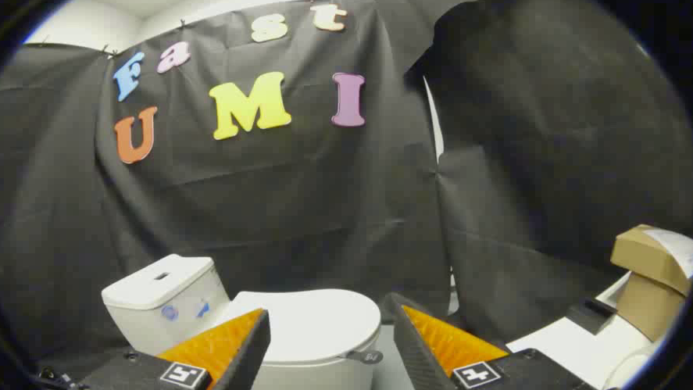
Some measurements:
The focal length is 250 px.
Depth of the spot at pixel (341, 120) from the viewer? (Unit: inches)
43.9 inches

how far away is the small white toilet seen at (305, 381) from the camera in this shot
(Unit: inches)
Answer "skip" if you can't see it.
14.2 inches

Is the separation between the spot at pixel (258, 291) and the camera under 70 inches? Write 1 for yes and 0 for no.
1

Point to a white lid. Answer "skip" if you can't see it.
(317, 323)

